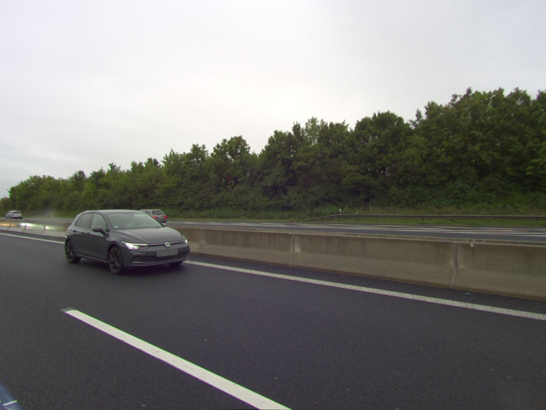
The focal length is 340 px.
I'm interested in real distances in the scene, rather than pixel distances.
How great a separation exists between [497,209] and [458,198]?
135 inches

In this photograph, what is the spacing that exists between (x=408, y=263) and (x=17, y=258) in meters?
11.3

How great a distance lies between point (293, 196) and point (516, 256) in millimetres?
37914

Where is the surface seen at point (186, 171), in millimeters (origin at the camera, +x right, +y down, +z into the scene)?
(-14051, -5391, 54680)

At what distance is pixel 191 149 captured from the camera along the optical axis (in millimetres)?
56337

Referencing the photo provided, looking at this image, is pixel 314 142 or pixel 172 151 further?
pixel 172 151

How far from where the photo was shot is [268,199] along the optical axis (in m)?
45.8

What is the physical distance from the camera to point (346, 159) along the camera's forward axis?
4256 cm

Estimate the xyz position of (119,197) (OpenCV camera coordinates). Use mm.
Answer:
(-29833, -1329, 64236)

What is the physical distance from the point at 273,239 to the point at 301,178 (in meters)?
36.7

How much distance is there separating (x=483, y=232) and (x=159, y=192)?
4704 centimetres

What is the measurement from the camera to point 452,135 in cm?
3483

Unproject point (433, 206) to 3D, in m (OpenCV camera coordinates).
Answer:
(16.09, 0.11, 35.31)

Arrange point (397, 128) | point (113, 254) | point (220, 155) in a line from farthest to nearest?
point (220, 155) → point (397, 128) → point (113, 254)

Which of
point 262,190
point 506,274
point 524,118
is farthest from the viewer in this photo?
point 262,190

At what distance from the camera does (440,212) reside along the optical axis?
112 feet

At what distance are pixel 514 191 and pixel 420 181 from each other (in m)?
7.96

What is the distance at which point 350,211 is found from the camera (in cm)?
3899

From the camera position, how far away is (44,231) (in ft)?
62.6

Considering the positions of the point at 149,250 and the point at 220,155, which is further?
the point at 220,155

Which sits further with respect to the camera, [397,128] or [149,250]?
[397,128]

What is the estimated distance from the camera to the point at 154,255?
8398mm

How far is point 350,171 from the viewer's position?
130 feet
